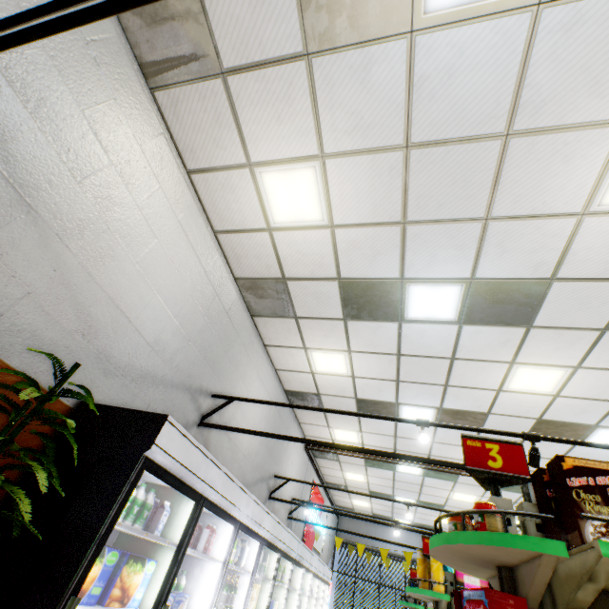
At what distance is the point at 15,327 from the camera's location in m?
2.18

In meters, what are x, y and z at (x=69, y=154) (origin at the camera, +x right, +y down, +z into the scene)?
(-1.93, -1.23, 2.51)

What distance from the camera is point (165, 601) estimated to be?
240 centimetres

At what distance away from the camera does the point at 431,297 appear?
441 cm

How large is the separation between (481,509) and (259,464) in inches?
221

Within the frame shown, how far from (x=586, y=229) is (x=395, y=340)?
9.32ft

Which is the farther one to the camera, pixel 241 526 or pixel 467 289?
pixel 467 289

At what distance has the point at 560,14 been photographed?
89.0 inches

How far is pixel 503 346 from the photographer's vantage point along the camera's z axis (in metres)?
4.79

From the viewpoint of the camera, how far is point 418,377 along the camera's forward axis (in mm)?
5867

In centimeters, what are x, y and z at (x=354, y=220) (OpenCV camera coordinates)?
(63, -106, 382)

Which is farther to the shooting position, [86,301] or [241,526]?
[241,526]

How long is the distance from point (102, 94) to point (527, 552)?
4295 mm

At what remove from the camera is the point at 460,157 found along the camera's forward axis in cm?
307

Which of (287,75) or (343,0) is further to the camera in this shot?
(287,75)

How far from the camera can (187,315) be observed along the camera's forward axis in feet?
13.1

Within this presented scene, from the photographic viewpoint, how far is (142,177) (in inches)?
127

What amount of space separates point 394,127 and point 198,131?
2.16 metres

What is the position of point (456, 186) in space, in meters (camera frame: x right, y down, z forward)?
(1.63, -1.26, 3.28)

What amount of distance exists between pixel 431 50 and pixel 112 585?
4763 millimetres

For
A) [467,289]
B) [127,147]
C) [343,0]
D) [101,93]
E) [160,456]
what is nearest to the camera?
[160,456]

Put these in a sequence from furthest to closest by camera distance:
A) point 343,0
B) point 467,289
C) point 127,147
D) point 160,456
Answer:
point 467,289, point 127,147, point 343,0, point 160,456

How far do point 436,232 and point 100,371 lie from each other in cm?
389
